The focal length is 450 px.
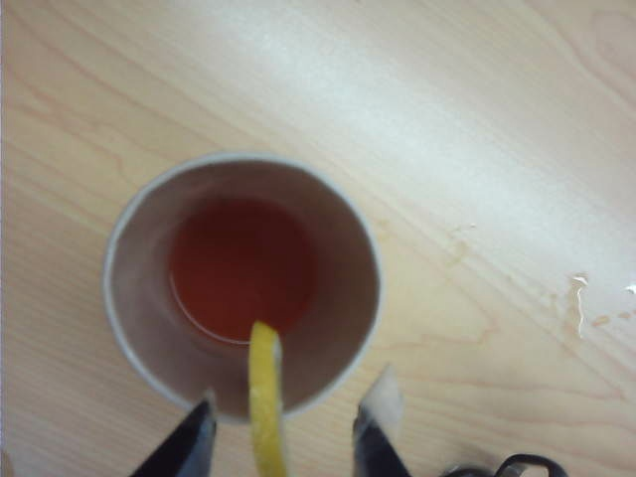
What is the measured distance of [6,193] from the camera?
196mm

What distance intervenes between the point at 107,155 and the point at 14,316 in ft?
0.264

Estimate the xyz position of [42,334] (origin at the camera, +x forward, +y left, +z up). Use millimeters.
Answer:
(198, 124, -41)

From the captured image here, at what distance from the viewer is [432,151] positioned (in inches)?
9.33

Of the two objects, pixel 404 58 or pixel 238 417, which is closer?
pixel 238 417

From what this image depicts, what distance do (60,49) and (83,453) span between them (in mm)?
180

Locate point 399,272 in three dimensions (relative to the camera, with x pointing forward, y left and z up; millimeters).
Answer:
(232, -38, -17)

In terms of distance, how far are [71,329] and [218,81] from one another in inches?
5.15

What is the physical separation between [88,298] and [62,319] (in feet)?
0.046

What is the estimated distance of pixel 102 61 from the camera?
0.671 ft

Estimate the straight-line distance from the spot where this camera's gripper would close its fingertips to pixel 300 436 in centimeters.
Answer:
13.8

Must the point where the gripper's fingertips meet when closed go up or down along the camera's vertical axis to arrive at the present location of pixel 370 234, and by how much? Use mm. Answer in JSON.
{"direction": "up", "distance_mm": 40}

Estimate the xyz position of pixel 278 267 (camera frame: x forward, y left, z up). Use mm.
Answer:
(202, 21, -13)

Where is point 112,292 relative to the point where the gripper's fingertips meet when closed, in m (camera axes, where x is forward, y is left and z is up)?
(0.023, 0.047, 0.024)

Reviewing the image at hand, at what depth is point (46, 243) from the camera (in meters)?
0.199

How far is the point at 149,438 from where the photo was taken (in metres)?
0.206

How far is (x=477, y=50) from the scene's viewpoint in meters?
0.243

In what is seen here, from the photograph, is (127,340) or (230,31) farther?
(230,31)

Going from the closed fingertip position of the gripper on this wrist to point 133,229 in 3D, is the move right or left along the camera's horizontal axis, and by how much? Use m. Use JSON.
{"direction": "left", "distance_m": 0.044}

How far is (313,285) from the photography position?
0.640 feet

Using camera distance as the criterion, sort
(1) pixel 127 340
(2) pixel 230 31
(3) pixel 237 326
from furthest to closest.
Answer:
(2) pixel 230 31 > (3) pixel 237 326 > (1) pixel 127 340

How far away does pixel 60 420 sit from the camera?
199 millimetres

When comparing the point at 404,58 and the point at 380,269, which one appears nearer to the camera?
the point at 380,269

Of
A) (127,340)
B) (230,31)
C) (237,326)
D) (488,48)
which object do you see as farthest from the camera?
(488,48)

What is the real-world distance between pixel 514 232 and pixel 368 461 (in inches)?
7.73

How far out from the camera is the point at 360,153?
22.9 cm
